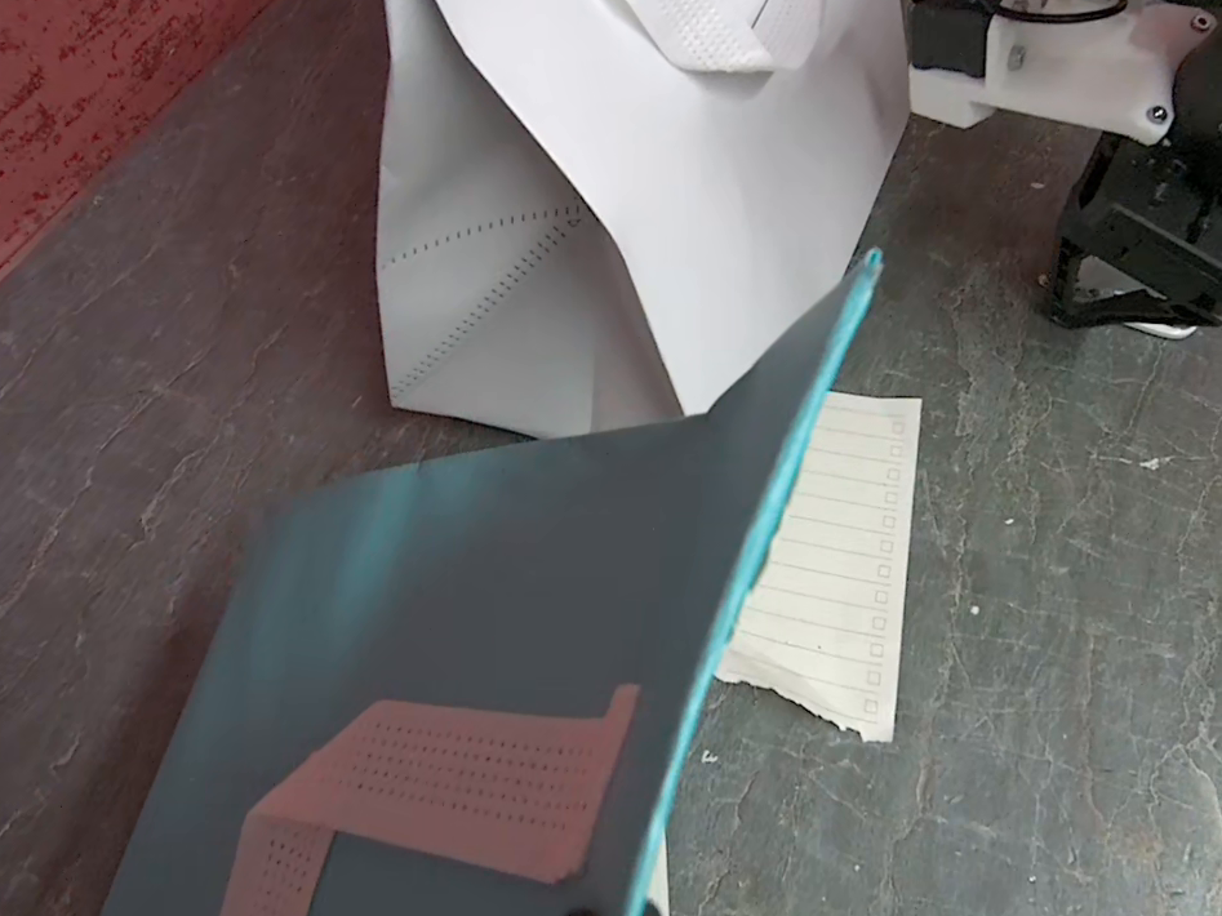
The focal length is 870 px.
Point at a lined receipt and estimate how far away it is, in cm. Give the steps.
Location: (820, 621)
Opposite edges: (802, 706), (919, 414)
Size in the image = sqrt((919 - 802)^2 + (706 - 414)^2) = 315 px
True size: about 12.6 cm
Depth = focal length * true size / size in the image = 870 * 12.6 / 315 = 34.8 cm
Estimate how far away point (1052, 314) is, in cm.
37.9
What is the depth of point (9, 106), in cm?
44.4
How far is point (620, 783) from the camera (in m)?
0.107
